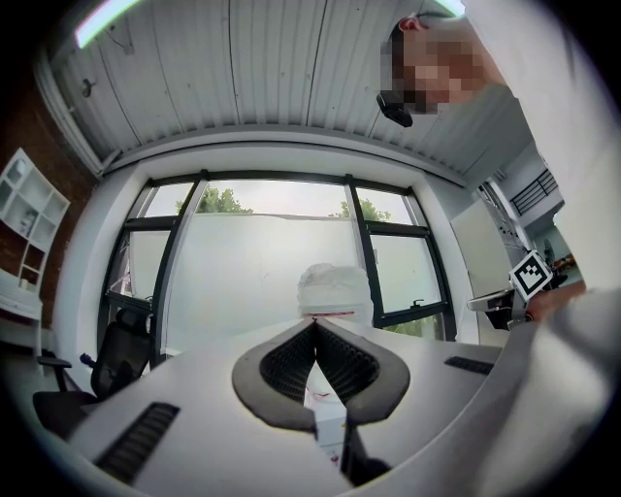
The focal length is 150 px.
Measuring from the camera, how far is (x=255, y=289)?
1.02m

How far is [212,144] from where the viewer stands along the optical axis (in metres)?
1.17

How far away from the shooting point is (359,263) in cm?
120.7

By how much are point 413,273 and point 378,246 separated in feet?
1.44

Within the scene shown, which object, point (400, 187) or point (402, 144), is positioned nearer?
point (402, 144)

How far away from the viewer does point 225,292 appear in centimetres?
98.0

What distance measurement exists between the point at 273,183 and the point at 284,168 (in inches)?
8.73

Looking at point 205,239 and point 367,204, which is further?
point 367,204

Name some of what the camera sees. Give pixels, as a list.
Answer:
- frosted glass [257,273]
- ribbed ceiling [292,69]

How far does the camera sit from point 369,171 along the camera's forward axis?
4.949 ft

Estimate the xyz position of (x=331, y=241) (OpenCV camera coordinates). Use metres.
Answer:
(0.183, -0.071, 1.265)

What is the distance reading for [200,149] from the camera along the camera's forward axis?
1135 mm

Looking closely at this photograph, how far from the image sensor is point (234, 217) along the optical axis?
1.24 meters

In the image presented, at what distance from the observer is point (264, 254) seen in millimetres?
1139

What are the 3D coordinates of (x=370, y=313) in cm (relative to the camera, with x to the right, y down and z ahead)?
(21.5, 23.0, 48.2)

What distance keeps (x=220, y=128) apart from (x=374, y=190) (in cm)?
186.7

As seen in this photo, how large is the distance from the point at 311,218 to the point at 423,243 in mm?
1237

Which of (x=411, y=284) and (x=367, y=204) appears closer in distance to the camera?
(x=411, y=284)
